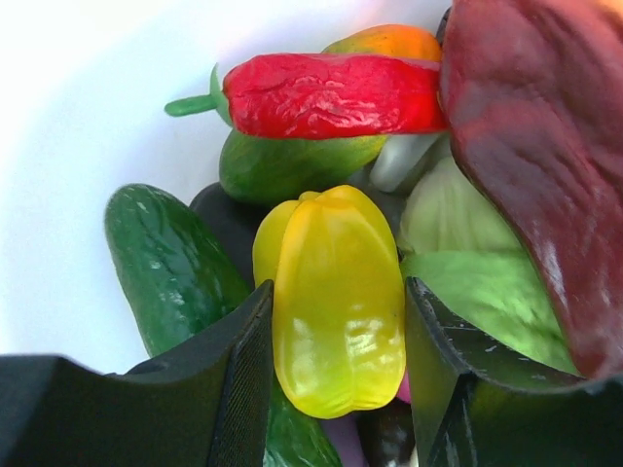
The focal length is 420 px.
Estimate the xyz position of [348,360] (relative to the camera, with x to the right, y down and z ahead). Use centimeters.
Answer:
(1.2, 4.1, 13.4)

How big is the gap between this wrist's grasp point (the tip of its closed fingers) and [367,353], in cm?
2.5

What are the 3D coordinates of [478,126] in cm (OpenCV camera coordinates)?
(5.7, -3.7, 14.0)

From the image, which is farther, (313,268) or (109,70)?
(109,70)

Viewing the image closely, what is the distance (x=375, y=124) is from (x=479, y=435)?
4.51 inches

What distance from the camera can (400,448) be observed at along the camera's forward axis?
0.666ft

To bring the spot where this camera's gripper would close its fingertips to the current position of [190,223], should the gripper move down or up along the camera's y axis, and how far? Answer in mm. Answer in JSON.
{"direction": "up", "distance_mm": 23}

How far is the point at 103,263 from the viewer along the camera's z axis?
0.839 ft

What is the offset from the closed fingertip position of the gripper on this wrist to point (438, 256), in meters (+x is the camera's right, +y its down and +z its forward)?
(0.036, -0.011, 0.005)

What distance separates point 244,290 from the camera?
16.1 centimetres

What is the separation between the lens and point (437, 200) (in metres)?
0.181

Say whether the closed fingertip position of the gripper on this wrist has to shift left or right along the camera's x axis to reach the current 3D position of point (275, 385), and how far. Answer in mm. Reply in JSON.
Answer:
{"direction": "left", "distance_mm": 25}

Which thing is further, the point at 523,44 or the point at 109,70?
the point at 109,70

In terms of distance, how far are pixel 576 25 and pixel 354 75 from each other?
6.9 cm

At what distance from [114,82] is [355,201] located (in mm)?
173

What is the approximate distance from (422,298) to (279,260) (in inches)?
1.86

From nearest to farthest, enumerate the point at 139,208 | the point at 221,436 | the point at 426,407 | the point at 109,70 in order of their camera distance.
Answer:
the point at 221,436
the point at 426,407
the point at 139,208
the point at 109,70

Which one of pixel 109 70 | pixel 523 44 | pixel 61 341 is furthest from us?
pixel 61 341

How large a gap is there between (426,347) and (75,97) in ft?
0.777

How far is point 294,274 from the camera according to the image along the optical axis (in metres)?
0.132

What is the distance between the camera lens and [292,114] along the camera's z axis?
14.5 cm

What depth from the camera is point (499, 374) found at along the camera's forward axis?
0.218 feet

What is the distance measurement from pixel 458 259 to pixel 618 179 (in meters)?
0.057

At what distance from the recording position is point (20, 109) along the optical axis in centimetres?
24.5

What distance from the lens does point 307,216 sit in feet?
0.449

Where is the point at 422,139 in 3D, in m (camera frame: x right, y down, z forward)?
(0.051, -0.043, 0.189)
